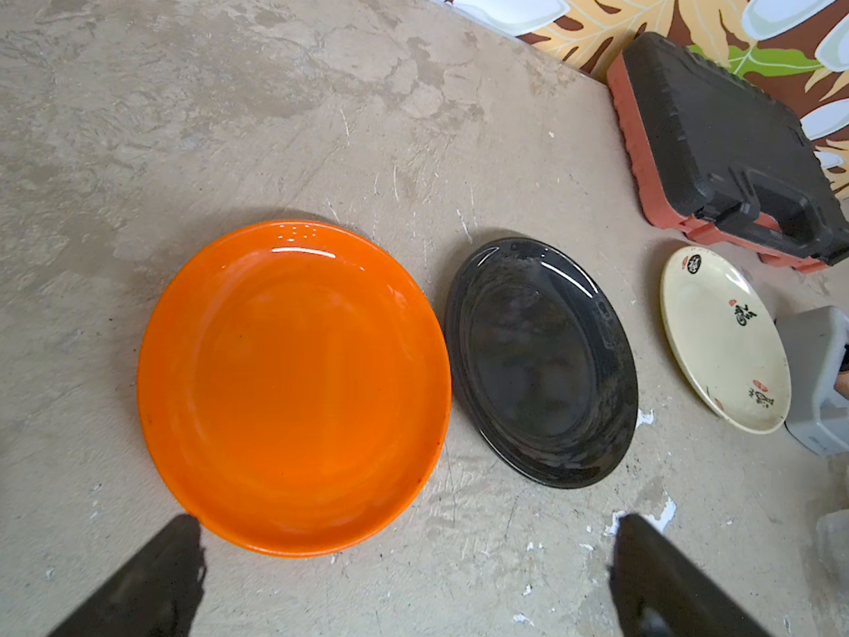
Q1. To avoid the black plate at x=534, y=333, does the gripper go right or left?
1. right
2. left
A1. 2

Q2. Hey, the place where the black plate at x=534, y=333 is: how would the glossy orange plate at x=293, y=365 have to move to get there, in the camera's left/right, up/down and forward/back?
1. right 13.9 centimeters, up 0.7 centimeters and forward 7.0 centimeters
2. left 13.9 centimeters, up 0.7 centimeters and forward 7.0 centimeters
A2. 1

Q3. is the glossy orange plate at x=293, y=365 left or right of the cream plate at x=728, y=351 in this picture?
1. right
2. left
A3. 2

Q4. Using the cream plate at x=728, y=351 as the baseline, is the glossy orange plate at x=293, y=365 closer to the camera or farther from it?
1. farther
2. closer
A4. 2

